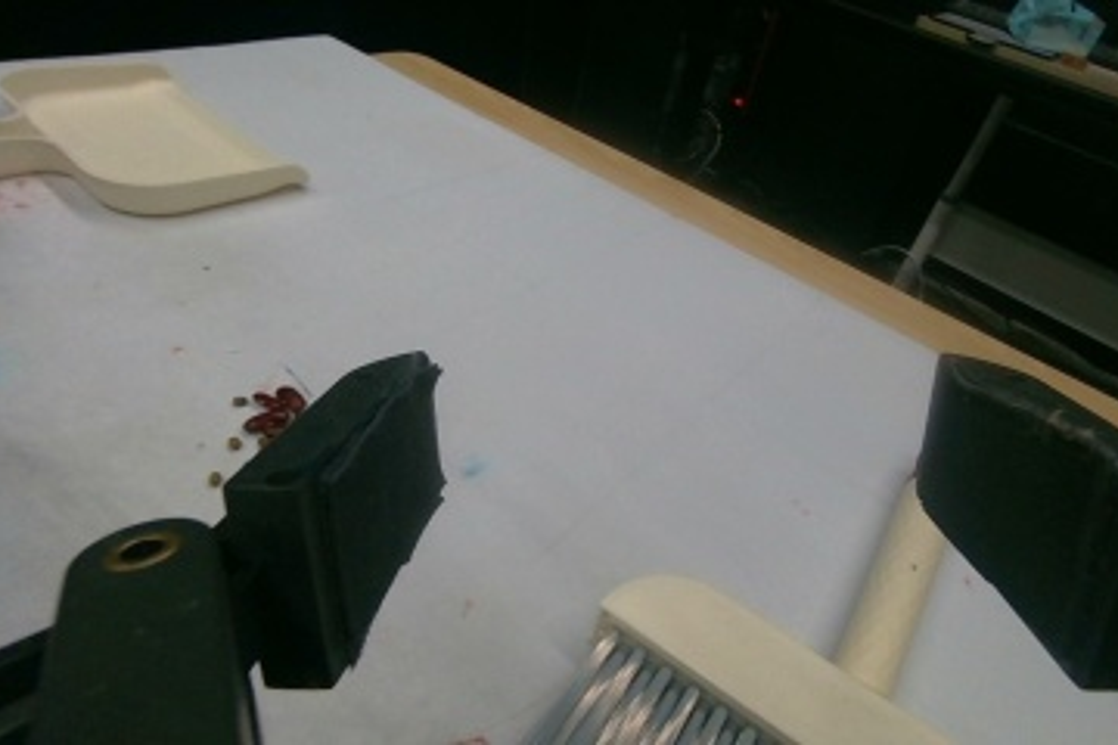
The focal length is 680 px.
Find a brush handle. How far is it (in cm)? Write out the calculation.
Pixel: (889, 606)
Opposite edges: (869, 576), (927, 598)
Size in the image = √((927 - 869)² + (598 - 576)²) = 62 px
True size ≈ 2.4 cm
Depth = focal length · true size / size in the image = 680 · 2.4 / 62 = 26.3 cm
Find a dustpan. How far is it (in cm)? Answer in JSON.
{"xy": [107, 125], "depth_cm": 40.9}
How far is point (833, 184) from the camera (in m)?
1.751
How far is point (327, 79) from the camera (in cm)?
53.7
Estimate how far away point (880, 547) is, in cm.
28.4
